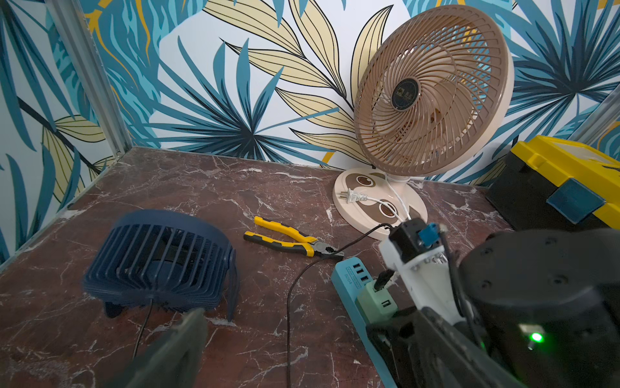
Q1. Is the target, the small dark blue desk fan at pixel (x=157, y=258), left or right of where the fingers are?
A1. That's left.

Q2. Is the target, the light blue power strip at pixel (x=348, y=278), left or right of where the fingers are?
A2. That's right.

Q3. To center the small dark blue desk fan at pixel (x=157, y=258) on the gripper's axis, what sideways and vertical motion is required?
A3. The gripper should go 14.4 centimetres to the left and 5.7 centimetres down.

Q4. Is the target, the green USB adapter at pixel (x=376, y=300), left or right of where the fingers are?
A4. That's right.

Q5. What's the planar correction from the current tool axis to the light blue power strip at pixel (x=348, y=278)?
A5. The sideways and vertical offset from the gripper's axis to the light blue power strip at pixel (x=348, y=278) is 6.0 centimetres to the right and 17.1 centimetres down.

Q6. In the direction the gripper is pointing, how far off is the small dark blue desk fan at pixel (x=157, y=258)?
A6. 9.5 centimetres along the approach axis.

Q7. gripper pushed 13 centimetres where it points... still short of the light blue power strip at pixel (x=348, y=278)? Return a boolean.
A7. True

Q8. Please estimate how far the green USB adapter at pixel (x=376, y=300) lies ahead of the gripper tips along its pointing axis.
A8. Roughly 11.7 centimetres.

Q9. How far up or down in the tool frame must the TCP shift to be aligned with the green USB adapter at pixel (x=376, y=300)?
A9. The gripper's vertical error to the green USB adapter at pixel (x=376, y=300), expressed in its own frame, is 14.0 centimetres down.

